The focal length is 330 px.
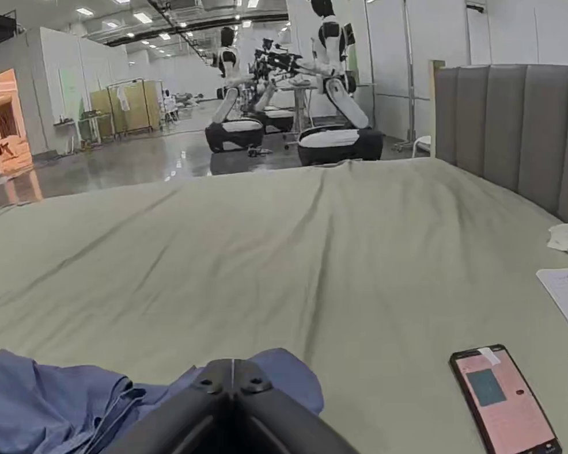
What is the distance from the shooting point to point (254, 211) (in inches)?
31.65

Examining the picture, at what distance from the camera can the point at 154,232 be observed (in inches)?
28.35

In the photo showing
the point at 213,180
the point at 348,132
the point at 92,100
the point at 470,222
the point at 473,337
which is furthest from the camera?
the point at 92,100

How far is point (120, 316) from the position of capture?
1.424 feet

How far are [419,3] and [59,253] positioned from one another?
3.466m

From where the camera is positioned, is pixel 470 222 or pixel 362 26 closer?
pixel 470 222

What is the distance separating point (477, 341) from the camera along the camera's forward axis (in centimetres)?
35.6

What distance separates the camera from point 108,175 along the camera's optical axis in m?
3.812

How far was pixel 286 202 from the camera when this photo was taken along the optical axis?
84.3 centimetres

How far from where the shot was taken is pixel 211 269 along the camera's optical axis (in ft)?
1.826

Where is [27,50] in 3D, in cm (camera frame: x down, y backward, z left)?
(-390.9, -485.6, 536.6)

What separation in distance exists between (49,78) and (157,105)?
8.729 feet

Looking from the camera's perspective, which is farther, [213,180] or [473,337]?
[213,180]

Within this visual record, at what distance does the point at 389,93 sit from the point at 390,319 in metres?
3.805

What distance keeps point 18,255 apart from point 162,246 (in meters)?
0.412

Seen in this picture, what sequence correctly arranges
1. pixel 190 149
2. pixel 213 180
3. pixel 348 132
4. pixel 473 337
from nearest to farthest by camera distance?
1. pixel 473 337
2. pixel 213 180
3. pixel 348 132
4. pixel 190 149

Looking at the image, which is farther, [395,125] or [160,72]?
[160,72]

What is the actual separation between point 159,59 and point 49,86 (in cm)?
281.7

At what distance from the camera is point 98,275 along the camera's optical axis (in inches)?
21.49

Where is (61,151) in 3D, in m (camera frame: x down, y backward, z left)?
(-1.700, -5.892, 4.820)

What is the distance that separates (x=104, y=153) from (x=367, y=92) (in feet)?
15.911

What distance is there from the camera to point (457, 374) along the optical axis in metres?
0.314

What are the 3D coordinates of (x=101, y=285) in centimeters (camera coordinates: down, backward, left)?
(10.7, -51.3, 32.2)
